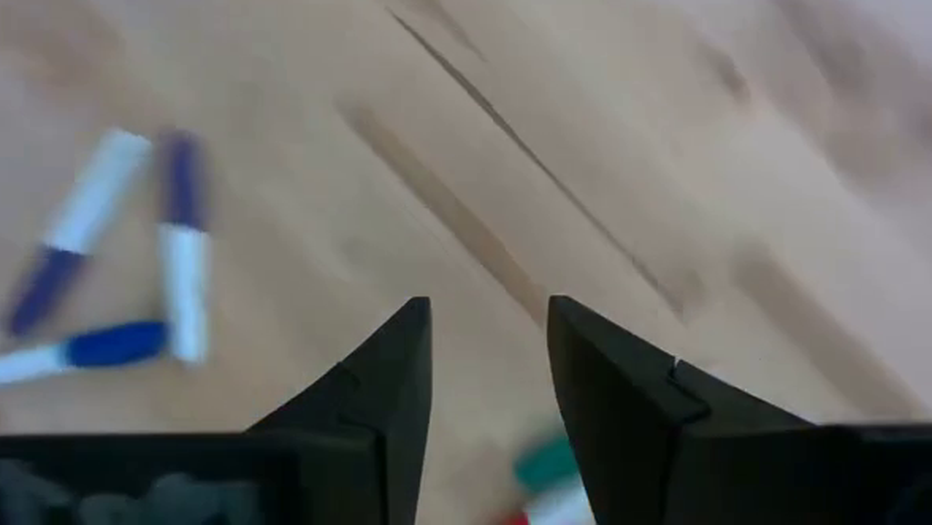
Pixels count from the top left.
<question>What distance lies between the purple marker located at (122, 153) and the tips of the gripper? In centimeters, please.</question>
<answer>17.8 centimetres</answer>
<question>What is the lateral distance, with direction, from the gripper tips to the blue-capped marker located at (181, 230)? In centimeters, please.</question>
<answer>11.5 centimetres left</answer>
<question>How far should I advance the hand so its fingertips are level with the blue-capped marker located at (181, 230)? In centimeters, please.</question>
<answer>9.0 centimetres</answer>
